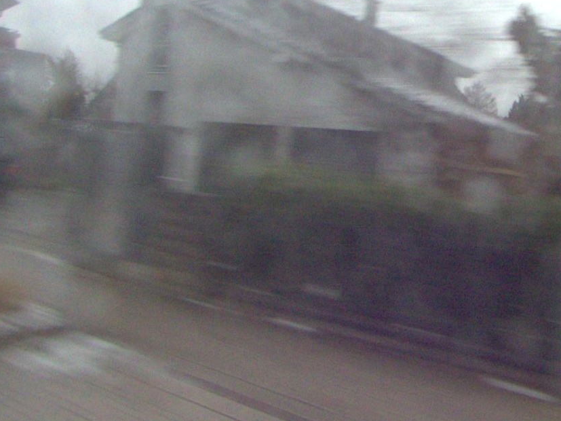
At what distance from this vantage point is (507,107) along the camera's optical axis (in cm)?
941

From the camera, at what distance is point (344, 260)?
20.8 feet

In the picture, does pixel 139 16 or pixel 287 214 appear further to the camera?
pixel 139 16

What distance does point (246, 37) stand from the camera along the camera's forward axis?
1566 centimetres

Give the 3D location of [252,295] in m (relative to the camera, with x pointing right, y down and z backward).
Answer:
(-0.26, 0.82, -6.91)

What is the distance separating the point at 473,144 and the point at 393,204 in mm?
2877

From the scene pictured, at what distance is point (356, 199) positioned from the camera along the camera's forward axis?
6.28m

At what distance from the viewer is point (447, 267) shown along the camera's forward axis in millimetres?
5715

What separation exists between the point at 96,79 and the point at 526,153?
2987 cm

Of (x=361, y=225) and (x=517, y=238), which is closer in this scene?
(x=517, y=238)

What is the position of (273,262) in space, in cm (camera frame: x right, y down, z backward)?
(-6, 52, -703)

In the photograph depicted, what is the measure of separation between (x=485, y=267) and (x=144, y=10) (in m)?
22.1

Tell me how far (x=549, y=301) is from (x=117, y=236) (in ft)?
16.2

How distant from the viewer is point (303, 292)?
271 inches

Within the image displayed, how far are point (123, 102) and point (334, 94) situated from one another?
18.0 metres

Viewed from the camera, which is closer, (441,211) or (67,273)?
(441,211)

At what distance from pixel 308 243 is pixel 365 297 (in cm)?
78

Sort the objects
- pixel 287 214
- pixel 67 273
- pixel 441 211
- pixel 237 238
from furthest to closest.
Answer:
1. pixel 67 273
2. pixel 237 238
3. pixel 287 214
4. pixel 441 211

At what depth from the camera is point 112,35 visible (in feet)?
99.7

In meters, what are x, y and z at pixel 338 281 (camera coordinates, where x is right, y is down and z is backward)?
(0.56, 0.66, -6.44)

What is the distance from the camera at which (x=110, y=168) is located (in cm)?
818

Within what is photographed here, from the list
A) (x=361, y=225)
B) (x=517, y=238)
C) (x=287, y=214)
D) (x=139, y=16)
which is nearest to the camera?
(x=517, y=238)

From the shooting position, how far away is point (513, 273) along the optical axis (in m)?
5.26
